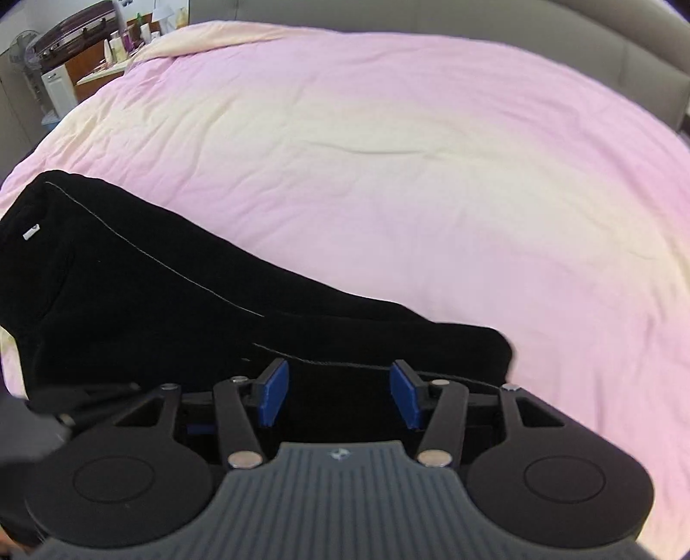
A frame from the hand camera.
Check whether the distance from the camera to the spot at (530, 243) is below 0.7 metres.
yes
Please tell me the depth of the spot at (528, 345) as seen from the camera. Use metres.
0.272 metres
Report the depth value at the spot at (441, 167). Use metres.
0.384 metres
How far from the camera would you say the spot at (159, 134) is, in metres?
0.451 metres
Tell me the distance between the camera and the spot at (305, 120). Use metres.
0.445 metres
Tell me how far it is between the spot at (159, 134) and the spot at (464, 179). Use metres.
0.508 metres
